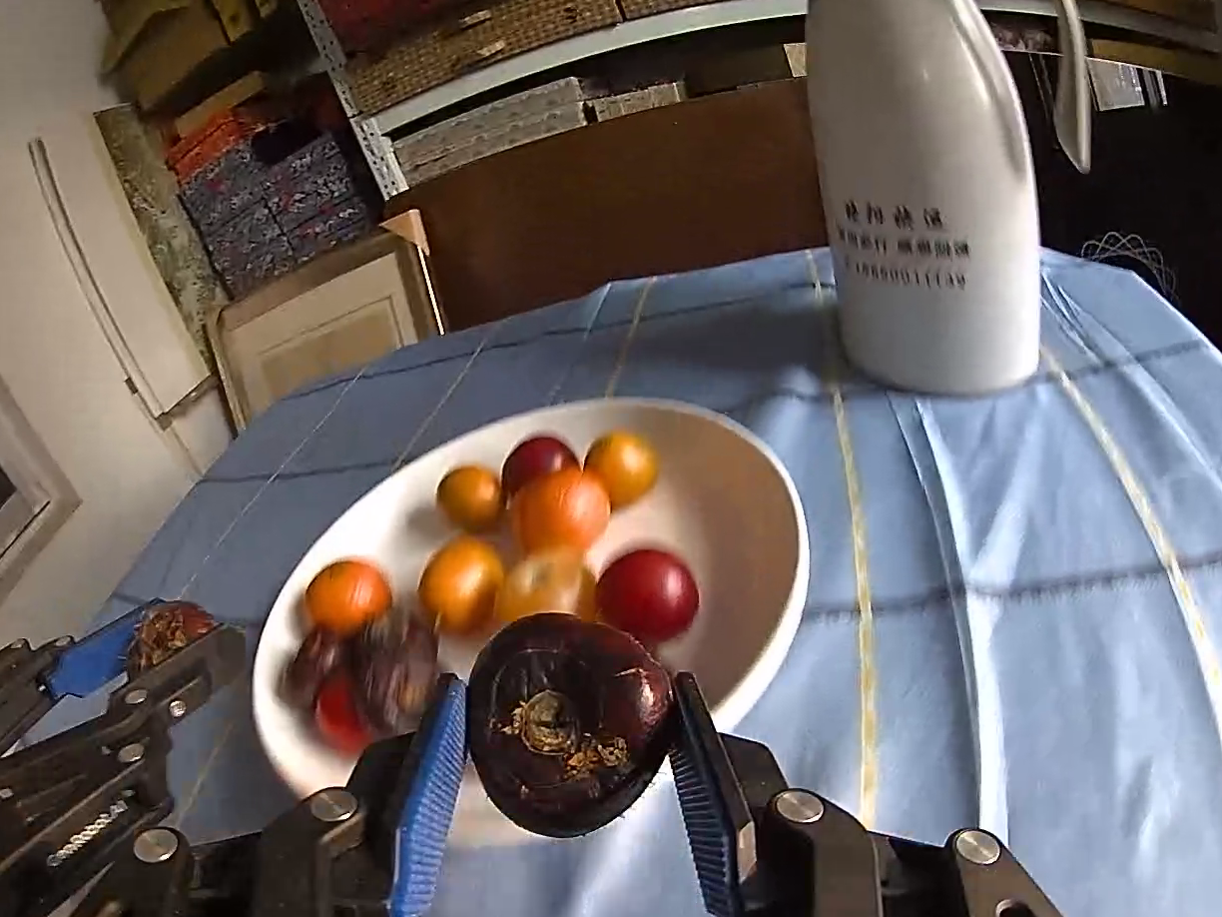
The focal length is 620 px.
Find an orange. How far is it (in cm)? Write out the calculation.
Position in the image: (562, 509)
Endpoints: (511, 511), (610, 509)
Apparent size = sqrt((610 - 511)^2 + (511 - 509)^2) = 99 px
Real size ≈ 4.4 cm
Depth = focal length * real size / apparent size = 620 * 4.4 / 99 = 27.6 cm
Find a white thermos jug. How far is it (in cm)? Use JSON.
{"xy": [922, 149], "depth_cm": 22.5}
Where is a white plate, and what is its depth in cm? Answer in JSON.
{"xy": [723, 505], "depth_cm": 27.7}
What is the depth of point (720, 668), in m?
0.213
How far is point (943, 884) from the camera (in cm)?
6.2
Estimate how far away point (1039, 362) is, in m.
0.296
